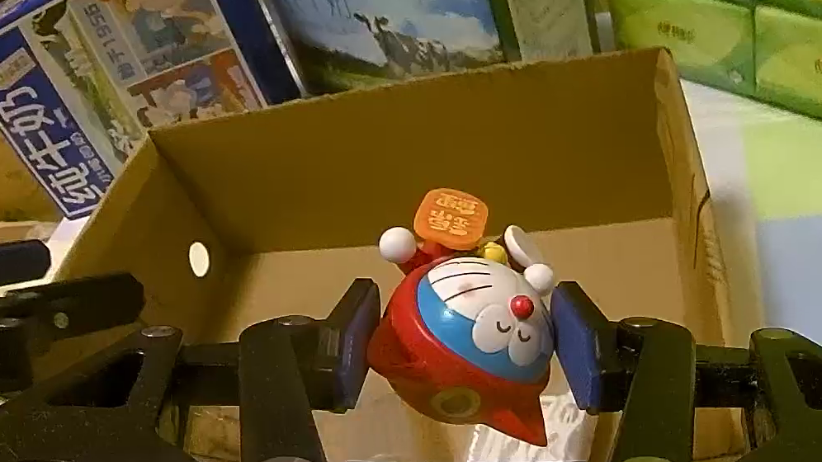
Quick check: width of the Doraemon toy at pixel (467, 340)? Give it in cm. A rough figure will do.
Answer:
Approximately 4 cm
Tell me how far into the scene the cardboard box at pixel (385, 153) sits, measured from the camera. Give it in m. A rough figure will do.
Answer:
Approximately 0.36 m
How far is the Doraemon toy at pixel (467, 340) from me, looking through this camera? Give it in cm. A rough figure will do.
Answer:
Approximately 13 cm
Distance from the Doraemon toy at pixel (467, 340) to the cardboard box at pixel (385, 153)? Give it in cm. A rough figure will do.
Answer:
Approximately 24 cm
